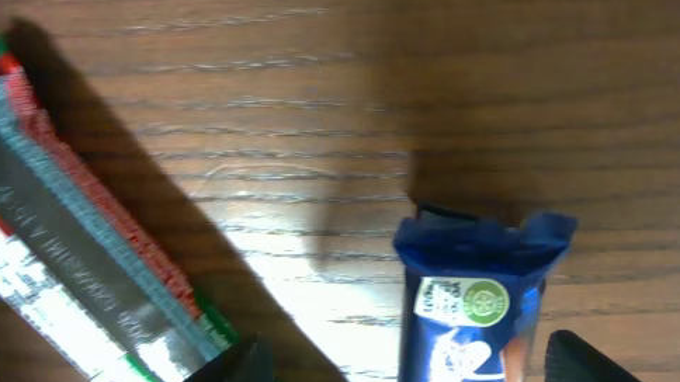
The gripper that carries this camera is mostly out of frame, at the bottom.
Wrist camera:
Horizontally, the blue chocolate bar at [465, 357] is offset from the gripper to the right.
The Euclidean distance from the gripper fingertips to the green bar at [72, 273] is 7 centimeters.
